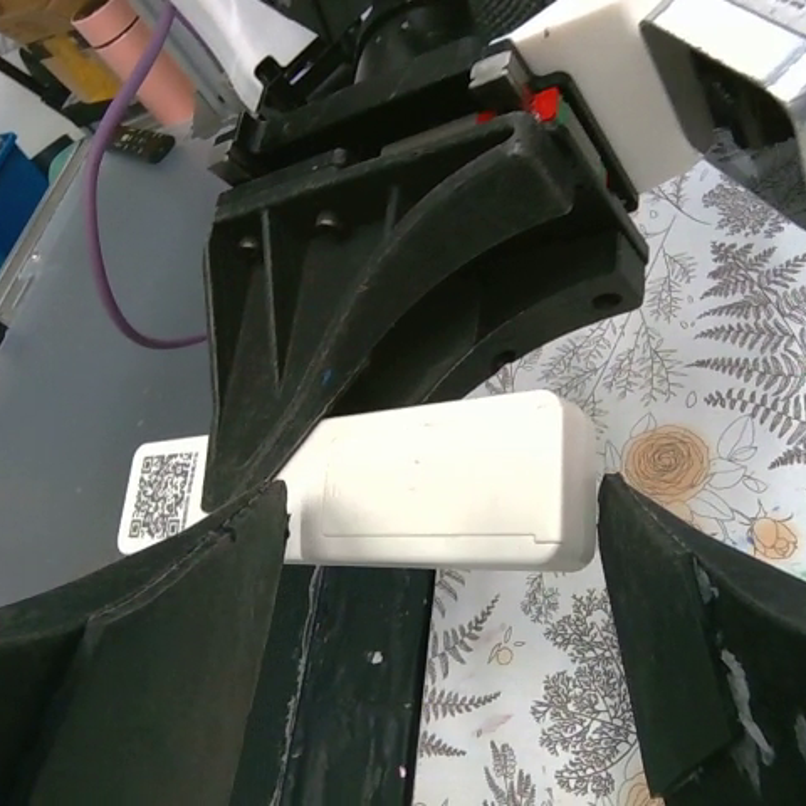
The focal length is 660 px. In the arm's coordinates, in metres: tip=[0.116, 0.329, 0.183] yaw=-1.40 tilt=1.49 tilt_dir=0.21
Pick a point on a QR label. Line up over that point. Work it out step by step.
QR label: pixel (163, 496)
Spot straight below the gripper: (442, 495)
Gap right in the picture ≈ -0.089 m
Gap up in the picture ≈ 0.018 m
Picture right, in the arm's axes = (cos(yaw), sin(yaw)) = (cos(-1.40), sin(-1.40)) = (0.170, -0.985)
Picture up, in the arm's axes = (-sin(yaw), cos(yaw)) = (0.985, 0.170)
Move = gap right × picture right + gap up × picture up = -0.089 × (0.170, -0.985) + 0.018 × (0.985, 0.170) = (0.003, 0.091) m
Goal = tip + move = (0.116, 0.329) + (0.003, 0.091) = (0.119, 0.420) m
Distance to move = √(0.003² + 0.091²) = 0.091 m
Lined up already (within 0.02 m)? 0.091 ≥ 0.02, so no
